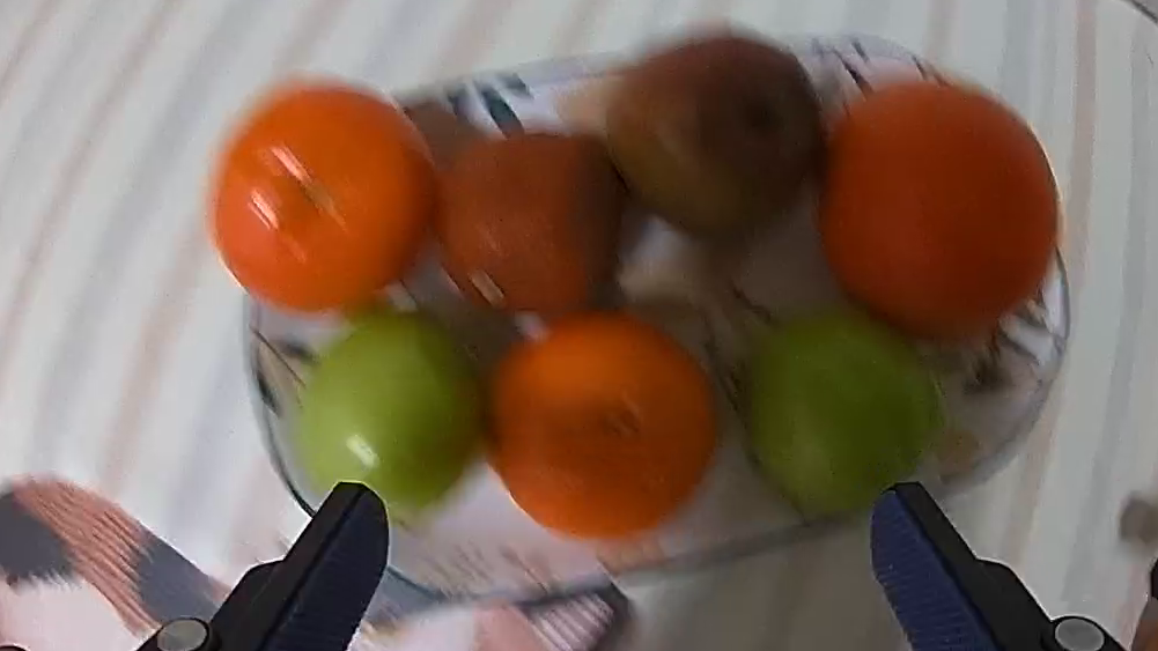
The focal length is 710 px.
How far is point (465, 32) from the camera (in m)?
0.255
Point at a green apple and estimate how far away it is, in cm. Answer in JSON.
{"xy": [841, 394], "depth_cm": 17.9}
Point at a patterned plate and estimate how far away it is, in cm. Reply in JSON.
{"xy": [476, 546], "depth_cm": 20.0}
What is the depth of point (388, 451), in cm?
16.8
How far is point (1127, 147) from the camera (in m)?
0.279
